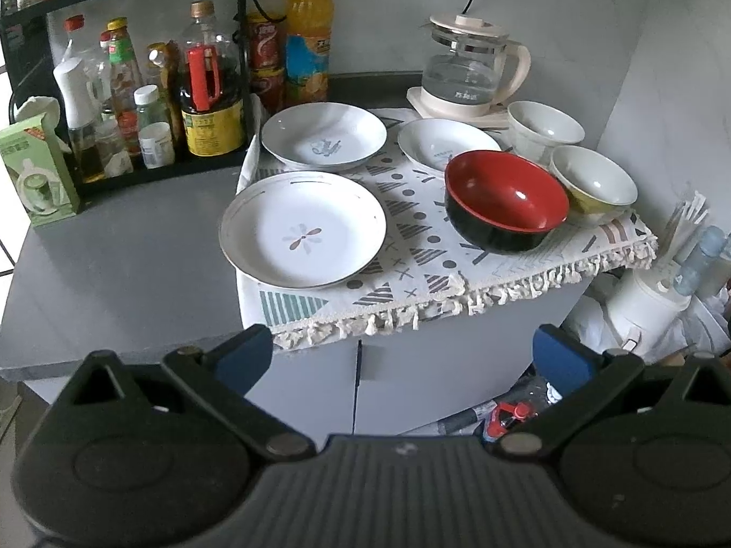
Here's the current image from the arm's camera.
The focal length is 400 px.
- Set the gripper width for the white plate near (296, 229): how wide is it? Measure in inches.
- around 8.2 in
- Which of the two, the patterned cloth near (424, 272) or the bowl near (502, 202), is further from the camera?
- the bowl
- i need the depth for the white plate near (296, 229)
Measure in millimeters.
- around 514 mm
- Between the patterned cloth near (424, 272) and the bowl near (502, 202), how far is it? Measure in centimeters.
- around 17.4 cm
